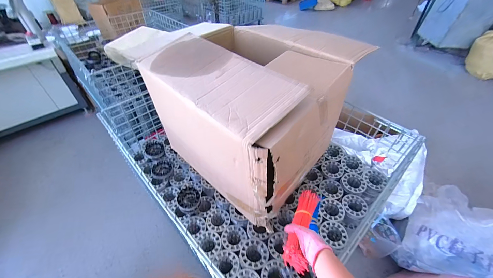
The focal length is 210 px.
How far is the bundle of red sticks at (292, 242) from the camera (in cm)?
57.3
